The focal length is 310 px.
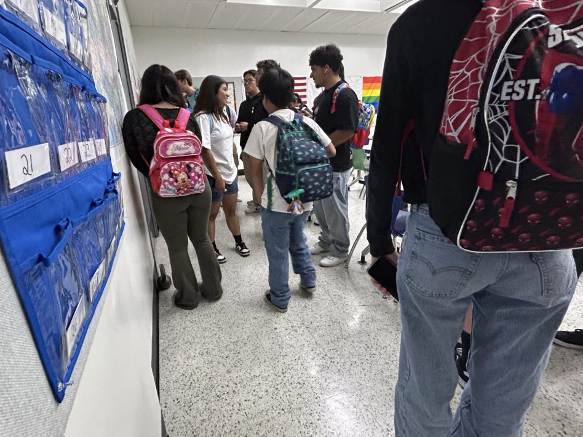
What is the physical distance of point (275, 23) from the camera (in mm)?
5173

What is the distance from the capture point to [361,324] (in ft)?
5.69

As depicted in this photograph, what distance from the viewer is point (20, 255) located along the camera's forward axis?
0.27m

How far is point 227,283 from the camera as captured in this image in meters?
2.10

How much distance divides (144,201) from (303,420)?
197 centimetres

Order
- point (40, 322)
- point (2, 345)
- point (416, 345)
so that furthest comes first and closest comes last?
point (416, 345), point (40, 322), point (2, 345)

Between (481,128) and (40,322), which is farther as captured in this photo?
(481,128)

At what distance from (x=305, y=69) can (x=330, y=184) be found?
17.1ft

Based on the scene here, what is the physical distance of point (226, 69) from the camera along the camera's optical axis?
18.0ft

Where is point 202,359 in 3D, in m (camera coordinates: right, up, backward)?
(-0.44, -0.68, -1.45)

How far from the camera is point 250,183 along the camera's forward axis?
186cm

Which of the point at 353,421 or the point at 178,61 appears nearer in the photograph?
the point at 353,421

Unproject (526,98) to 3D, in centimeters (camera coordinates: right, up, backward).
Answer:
(33, 17, -47)

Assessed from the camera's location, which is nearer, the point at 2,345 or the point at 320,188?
the point at 2,345

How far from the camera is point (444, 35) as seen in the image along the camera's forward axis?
0.54 m

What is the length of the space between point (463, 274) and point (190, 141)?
1.22 metres

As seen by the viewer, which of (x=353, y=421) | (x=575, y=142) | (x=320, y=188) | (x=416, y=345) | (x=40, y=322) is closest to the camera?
(x=40, y=322)

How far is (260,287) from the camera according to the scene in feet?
6.79

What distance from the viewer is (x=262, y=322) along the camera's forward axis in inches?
67.6

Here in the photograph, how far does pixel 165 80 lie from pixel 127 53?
5.60ft

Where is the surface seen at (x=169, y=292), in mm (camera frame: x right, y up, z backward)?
(-831, -498, -1994)

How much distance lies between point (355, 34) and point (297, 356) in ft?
22.2

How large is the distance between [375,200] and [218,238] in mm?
2297
